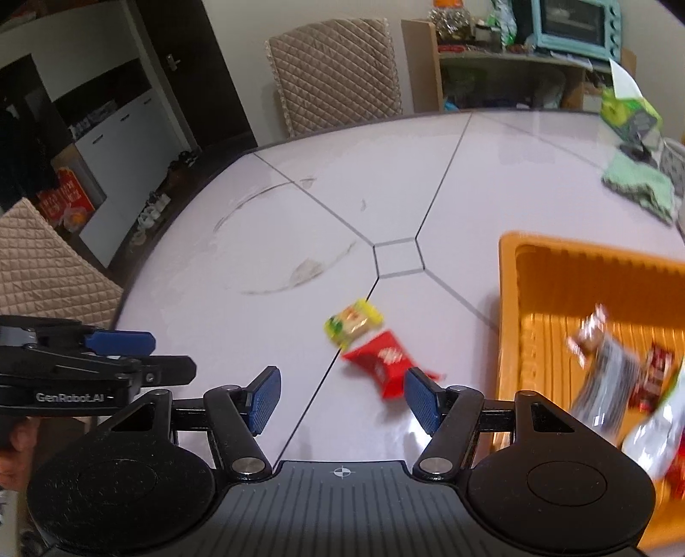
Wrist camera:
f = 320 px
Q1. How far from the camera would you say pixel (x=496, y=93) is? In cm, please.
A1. 110.2 cm

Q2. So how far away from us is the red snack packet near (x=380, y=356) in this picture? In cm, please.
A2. 21.6 cm

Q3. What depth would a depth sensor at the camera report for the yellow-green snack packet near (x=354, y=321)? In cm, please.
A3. 26.3 cm

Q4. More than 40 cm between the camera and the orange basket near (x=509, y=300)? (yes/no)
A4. No

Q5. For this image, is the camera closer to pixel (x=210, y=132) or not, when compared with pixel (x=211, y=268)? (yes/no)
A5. No

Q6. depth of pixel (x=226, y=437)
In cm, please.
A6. 6.6 cm

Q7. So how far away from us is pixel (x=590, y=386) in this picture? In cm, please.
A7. 17.0 cm

